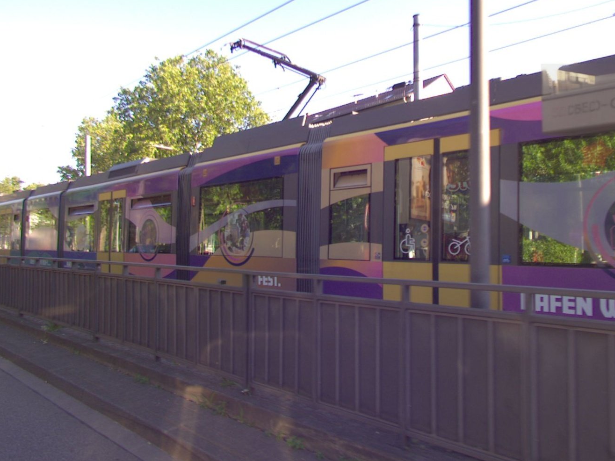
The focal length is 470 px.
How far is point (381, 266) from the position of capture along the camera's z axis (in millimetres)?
5919

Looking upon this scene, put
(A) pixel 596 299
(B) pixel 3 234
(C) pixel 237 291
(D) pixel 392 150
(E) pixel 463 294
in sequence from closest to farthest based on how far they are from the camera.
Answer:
1. (A) pixel 596 299
2. (E) pixel 463 294
3. (D) pixel 392 150
4. (C) pixel 237 291
5. (B) pixel 3 234

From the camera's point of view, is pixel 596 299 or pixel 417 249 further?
pixel 417 249

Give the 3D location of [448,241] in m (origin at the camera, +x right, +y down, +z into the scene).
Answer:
(1.62, 0.13, 5.28)

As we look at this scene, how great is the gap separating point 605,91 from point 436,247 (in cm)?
226

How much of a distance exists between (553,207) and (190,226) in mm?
6540

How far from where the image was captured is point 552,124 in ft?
14.8

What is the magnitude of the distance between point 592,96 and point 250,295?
5.52 meters

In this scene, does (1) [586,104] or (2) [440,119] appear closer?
(1) [586,104]

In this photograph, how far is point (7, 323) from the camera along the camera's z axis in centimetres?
748

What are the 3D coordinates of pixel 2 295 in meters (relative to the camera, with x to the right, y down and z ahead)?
(-5.21, 1.07, 8.33)

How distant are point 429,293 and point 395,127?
6.79 feet

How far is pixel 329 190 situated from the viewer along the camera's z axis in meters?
6.61

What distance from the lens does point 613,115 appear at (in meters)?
4.18

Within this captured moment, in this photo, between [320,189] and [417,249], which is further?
[320,189]

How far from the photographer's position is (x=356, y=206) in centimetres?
641

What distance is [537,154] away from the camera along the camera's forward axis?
4532mm

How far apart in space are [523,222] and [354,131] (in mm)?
2705

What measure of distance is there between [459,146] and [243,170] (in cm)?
390

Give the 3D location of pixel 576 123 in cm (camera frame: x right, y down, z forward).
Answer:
(258, -99, 431)

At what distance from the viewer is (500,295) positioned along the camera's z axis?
479 centimetres

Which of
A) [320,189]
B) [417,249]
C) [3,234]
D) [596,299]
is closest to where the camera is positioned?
[596,299]

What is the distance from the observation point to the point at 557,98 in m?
4.52
